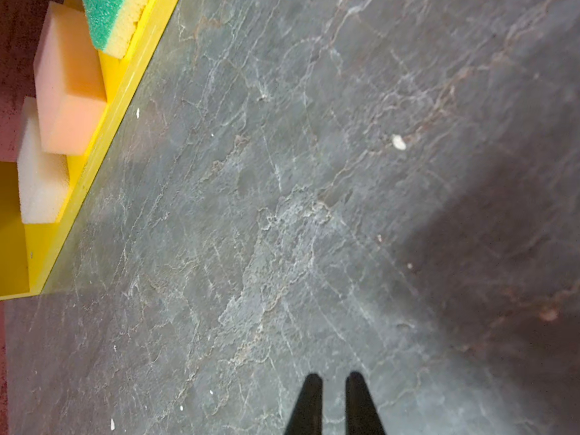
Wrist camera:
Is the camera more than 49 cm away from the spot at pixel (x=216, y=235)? No.
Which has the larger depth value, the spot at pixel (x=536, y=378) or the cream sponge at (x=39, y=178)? The more distant is the cream sponge at (x=39, y=178).
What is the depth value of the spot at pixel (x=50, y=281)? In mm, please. Close to 475 mm.
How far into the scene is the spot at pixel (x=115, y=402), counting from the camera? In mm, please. 307 mm from the camera.
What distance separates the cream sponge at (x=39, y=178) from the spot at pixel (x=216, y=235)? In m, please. Looks like 0.252 m.
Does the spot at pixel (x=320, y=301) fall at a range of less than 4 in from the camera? No.
